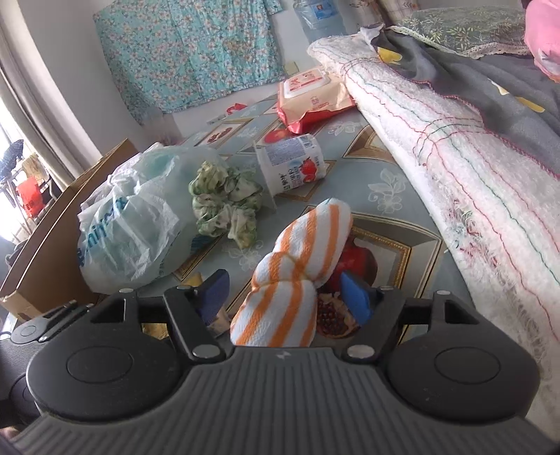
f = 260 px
Tell me by how much pixel x=377, y=79 is farther from the camera than the white quilted blanket located at x=455, y=164. Answer in centimeters. Just the number. 12.5
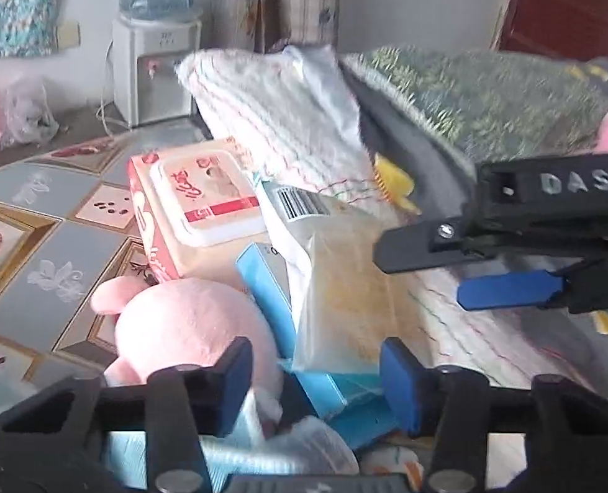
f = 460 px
Tell me by how much pixel x=26, y=106 is farther from the camera than the pink plush toy located at x=195, y=331. Answer in centimeters. Just the number. 112.6
